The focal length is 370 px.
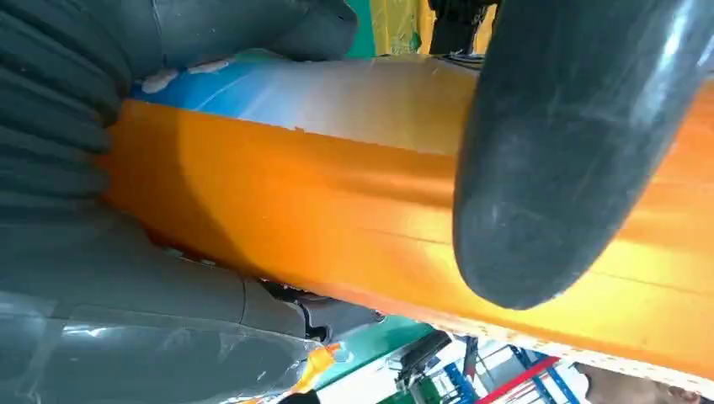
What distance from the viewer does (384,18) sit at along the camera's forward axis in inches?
9.07

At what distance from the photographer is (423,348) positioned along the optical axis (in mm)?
840
